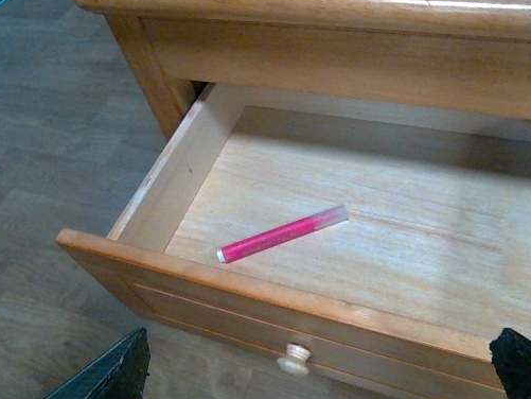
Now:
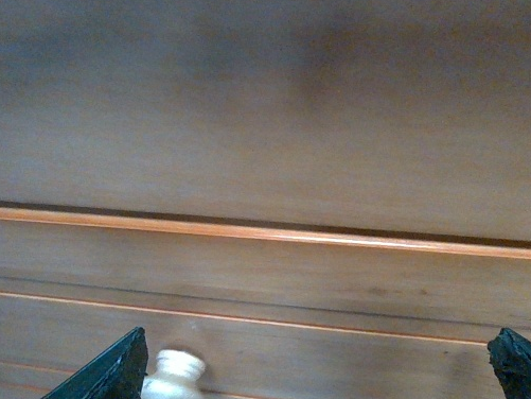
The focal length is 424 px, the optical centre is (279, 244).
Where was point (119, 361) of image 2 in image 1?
on the gripper
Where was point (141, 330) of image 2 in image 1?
on the gripper
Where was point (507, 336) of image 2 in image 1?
on the gripper
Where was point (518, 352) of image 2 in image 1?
on the gripper
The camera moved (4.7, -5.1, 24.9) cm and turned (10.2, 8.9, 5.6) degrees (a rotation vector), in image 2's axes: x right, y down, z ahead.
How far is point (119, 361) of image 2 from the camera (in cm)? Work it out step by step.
Match in image 1: it moves with the camera, so can't triangulate
Depth ≈ 8.4 cm
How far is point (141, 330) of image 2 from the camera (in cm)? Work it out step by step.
Match in image 1: it moves with the camera, so can't triangulate
Depth ≈ 9.3 cm
